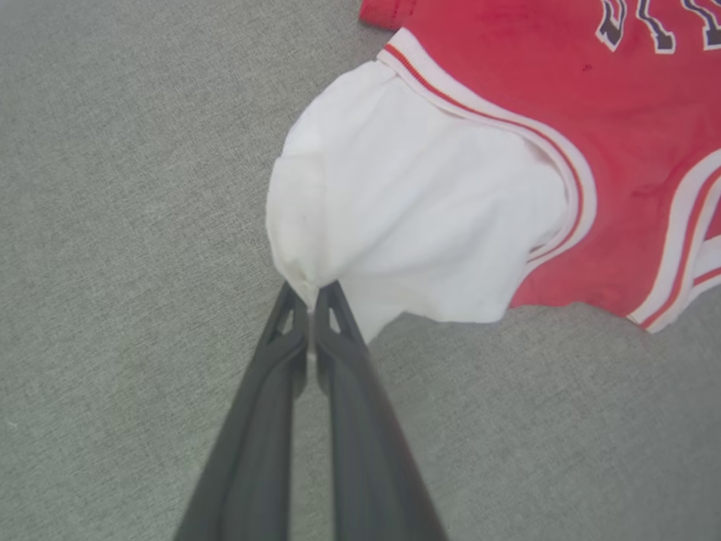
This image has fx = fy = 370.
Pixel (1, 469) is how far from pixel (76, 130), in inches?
approx 7.0in

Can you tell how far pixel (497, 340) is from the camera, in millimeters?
Its depth is about 181mm.

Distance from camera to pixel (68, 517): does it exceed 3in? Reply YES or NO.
YES

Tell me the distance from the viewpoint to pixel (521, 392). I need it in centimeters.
I'd estimate 18.0cm.

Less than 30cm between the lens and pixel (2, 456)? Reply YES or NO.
YES

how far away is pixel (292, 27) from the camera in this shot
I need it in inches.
It's roughly 7.9in from the lens.

